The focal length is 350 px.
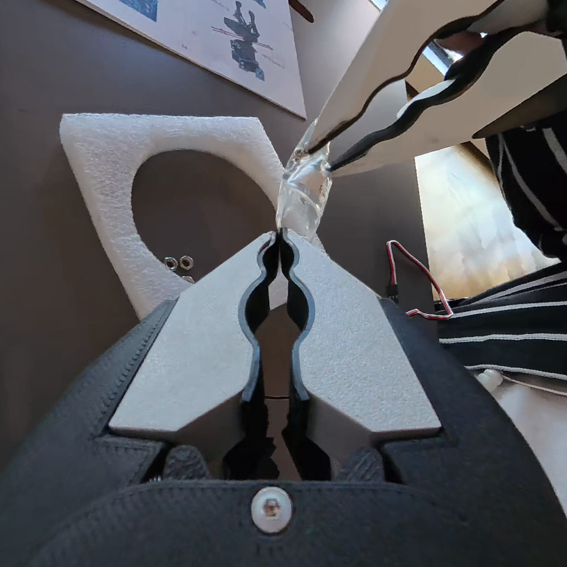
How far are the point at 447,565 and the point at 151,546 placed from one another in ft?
0.126

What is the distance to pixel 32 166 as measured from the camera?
14.6 cm

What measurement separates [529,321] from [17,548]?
0.306 m

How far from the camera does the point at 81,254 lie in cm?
14.8

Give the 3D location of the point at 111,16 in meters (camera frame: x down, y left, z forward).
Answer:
(-0.156, 0.100, 0.194)

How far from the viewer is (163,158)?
18.6cm

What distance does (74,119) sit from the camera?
150mm

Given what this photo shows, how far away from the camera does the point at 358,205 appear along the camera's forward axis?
0.286 m

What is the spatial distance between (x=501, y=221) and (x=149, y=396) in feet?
14.360

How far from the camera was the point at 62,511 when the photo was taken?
0.056 meters

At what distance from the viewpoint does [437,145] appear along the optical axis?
15.0 cm

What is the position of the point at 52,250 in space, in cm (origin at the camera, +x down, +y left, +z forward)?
(-1.5, 9.4, 14.2)

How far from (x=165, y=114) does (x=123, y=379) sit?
0.173m

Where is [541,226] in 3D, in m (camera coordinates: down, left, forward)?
(-0.053, -0.227, 0.307)

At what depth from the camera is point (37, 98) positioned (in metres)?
0.156

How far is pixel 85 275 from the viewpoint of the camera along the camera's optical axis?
0.146m
